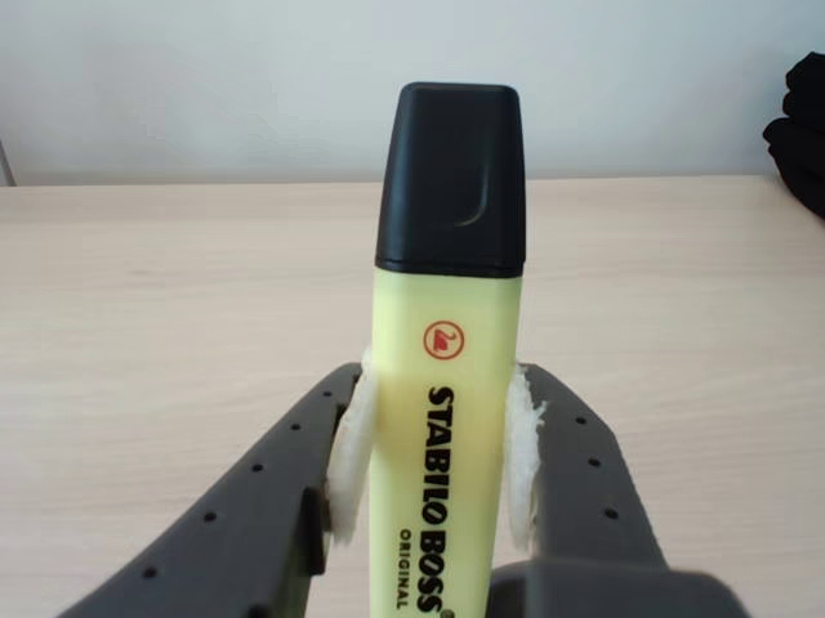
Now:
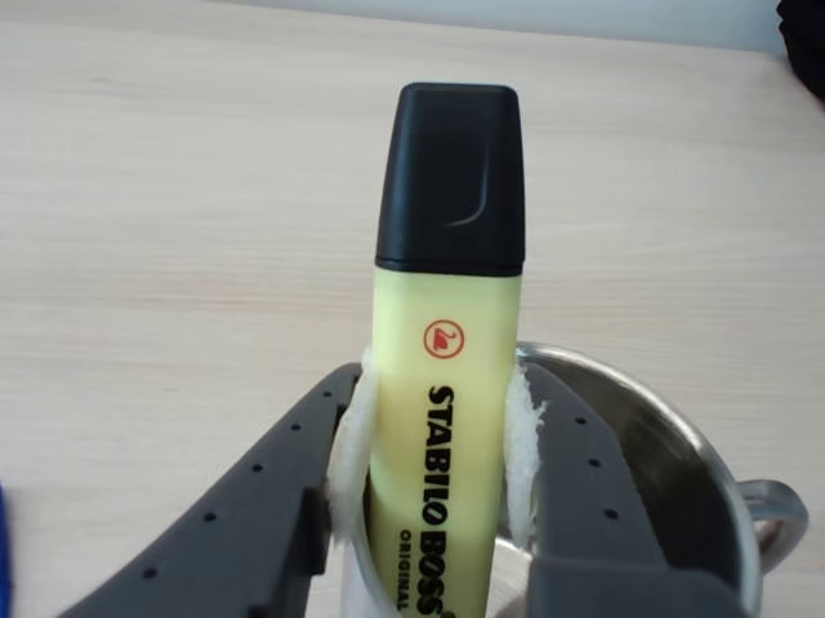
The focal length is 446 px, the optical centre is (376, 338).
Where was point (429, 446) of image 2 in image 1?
moved
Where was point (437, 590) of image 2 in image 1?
moved
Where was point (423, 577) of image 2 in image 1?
moved
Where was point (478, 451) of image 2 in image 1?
moved
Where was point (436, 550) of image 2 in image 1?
moved
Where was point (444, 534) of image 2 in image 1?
moved
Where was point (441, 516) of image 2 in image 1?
moved
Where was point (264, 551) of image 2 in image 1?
on the gripper
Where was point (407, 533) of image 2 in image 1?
moved
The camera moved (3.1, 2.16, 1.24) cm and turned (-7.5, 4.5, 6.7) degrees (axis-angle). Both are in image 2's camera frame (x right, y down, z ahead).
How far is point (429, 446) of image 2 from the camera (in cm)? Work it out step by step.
Same point in image 1: it moved, so can't triangulate
Estimated depth ≈ 10.5 cm
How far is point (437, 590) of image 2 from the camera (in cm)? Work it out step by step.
Same point in image 1: it moved, so can't triangulate
Estimated depth ≈ 11.1 cm
